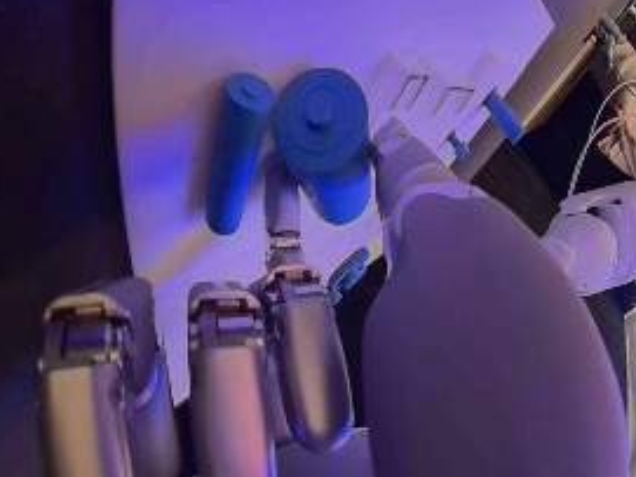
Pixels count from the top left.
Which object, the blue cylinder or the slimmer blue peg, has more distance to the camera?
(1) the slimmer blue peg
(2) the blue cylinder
(2) the blue cylinder
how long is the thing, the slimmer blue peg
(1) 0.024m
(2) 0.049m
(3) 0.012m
(2) 0.049m
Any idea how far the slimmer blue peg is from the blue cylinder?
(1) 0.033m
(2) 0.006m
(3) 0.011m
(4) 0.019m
(1) 0.033m
